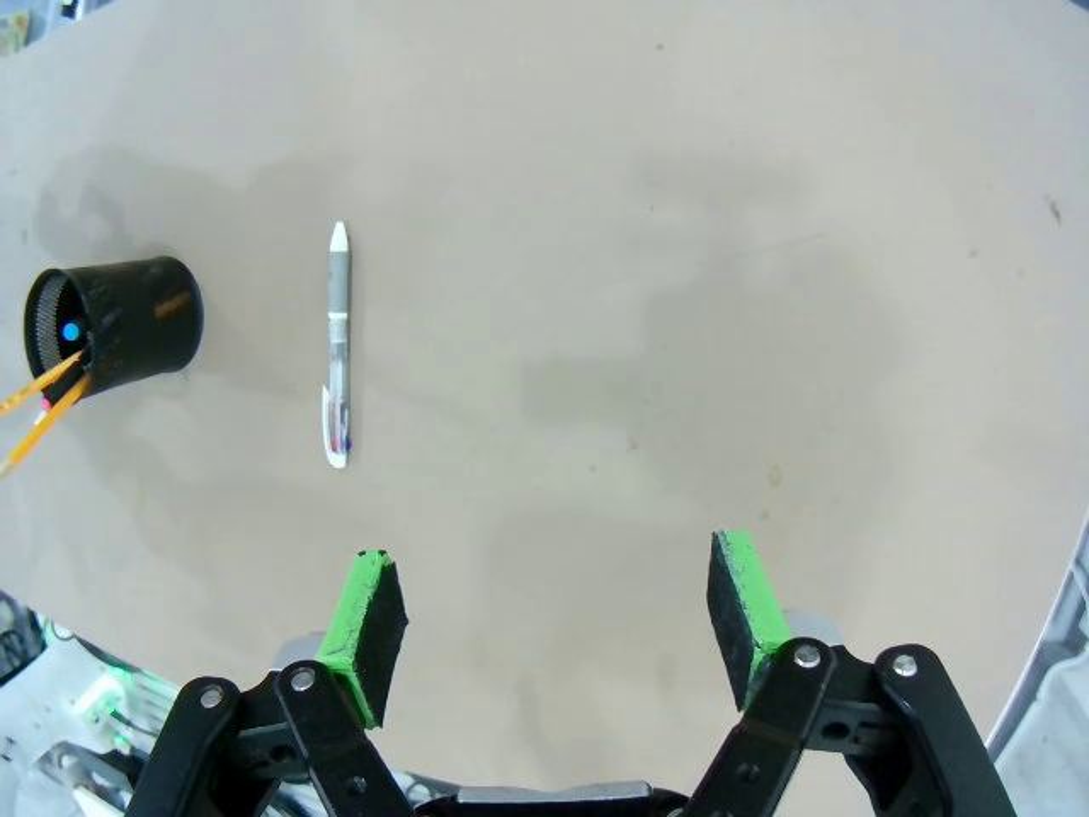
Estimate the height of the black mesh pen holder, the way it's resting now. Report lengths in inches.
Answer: 3.7
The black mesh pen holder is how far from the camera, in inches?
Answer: 11.9
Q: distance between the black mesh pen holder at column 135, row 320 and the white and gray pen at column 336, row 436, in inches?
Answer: 5.6
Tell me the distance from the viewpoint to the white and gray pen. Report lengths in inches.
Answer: 13.9
